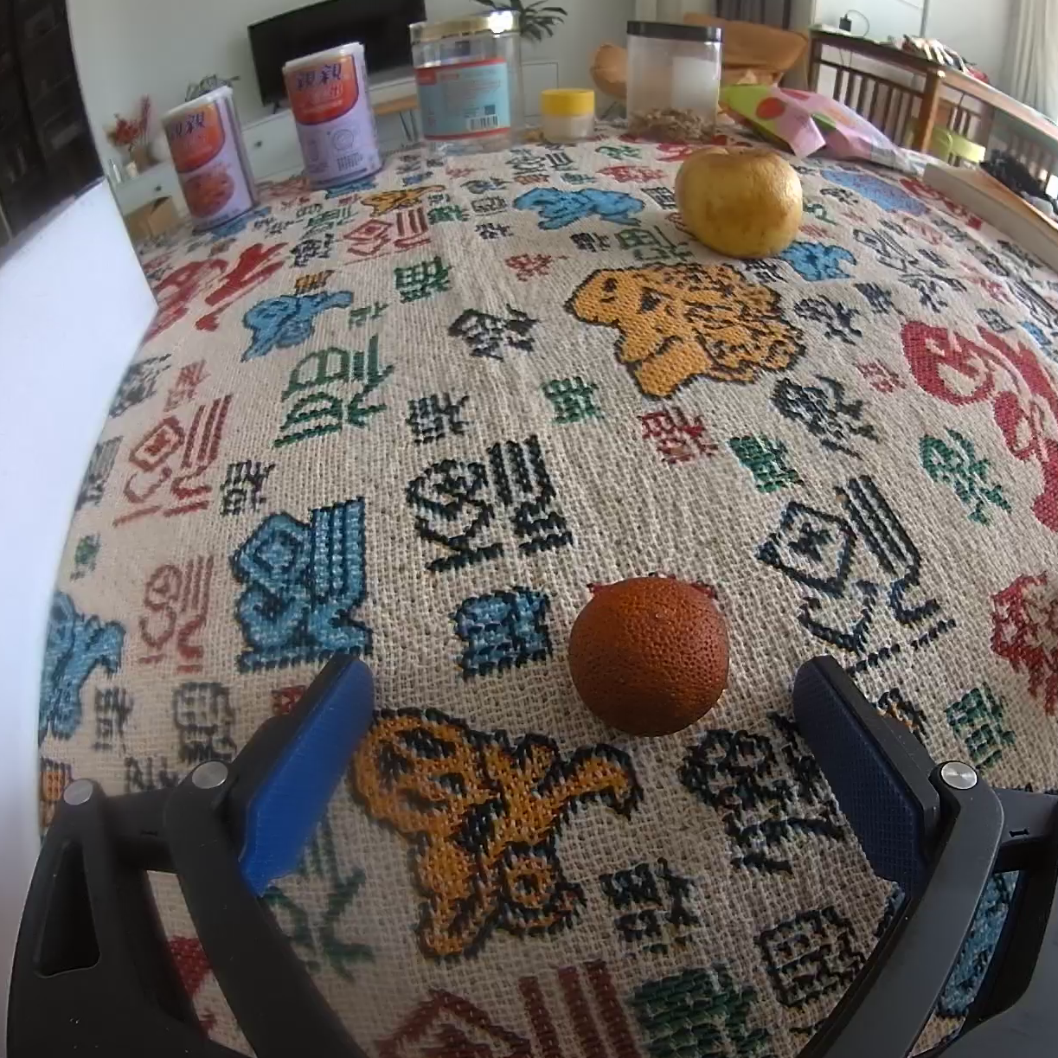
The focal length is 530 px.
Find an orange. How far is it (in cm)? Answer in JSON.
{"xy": [650, 657], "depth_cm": 9.1}
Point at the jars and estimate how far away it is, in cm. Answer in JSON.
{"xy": [464, 80], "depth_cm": 30.8}
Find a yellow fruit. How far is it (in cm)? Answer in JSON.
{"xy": [740, 200], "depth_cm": 20.4}
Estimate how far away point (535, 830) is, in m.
0.094
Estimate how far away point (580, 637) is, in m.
0.100
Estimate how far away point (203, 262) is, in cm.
27.6
